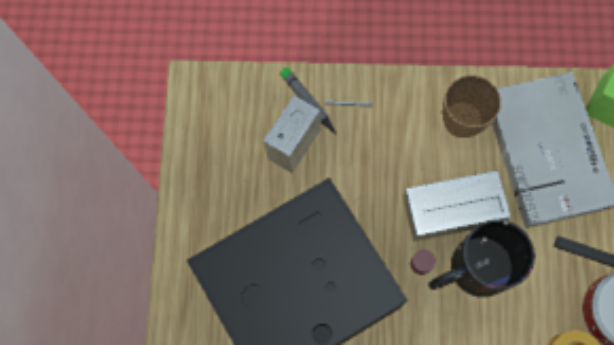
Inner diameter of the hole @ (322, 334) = 2.0 centimetres
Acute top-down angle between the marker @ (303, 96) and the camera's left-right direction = 53°
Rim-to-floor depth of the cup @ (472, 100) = 5.0 centimetres
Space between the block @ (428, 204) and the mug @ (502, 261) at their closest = 0.8 centimetres
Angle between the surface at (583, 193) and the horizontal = 0°
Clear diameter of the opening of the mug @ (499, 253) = 6.6 centimetres
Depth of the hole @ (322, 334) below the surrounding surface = 2.0 centimetres
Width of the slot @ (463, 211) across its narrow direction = 1.9 centimetres
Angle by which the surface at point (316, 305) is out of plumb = 90°
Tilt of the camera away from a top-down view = 19°
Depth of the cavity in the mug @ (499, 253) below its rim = 6.9 centimetres
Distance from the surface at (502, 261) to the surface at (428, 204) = 10.6 centimetres
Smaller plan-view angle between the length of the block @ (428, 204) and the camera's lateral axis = 11°
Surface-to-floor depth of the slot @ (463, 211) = 0.7 centimetres
